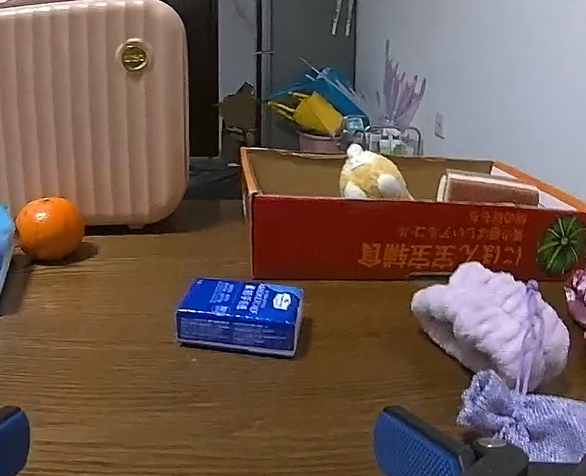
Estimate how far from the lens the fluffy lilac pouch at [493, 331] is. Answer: Roughly 288 mm
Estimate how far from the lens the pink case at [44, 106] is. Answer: Roughly 466 mm
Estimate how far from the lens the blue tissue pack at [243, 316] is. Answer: Roughly 318 mm
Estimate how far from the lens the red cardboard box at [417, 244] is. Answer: Roughly 439 mm
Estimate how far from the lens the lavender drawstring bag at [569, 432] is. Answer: Roughly 201 mm
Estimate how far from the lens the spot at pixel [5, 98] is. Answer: Roughly 455 mm
